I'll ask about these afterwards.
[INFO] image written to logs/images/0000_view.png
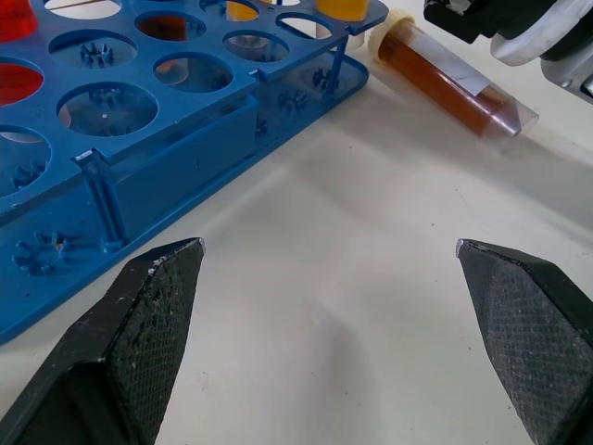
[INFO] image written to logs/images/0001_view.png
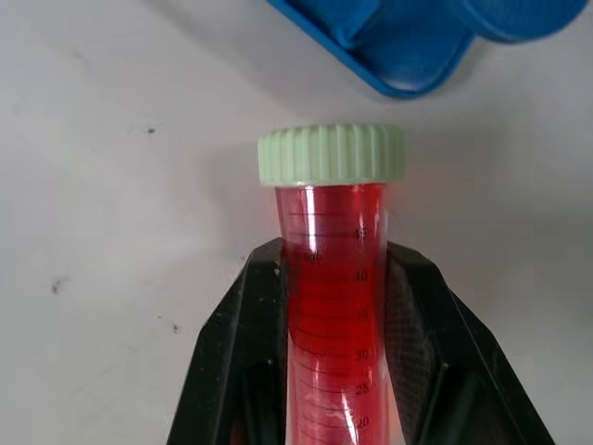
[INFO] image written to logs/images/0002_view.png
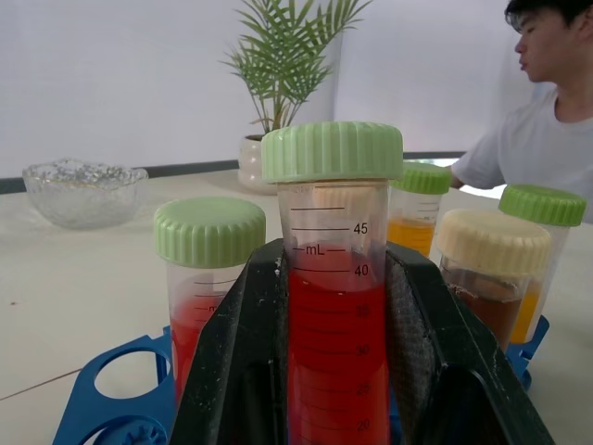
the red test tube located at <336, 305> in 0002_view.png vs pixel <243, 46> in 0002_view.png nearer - The red test tube located at <336, 305> in 0002_view.png.
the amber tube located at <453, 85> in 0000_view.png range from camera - 8.7 inches.
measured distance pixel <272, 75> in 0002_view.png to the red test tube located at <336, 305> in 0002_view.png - 19.5 inches.
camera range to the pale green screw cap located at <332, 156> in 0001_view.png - 3.2 inches.
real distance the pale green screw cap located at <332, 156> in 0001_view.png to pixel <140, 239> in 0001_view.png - 2.2 inches.
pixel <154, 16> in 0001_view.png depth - 3.6 inches.
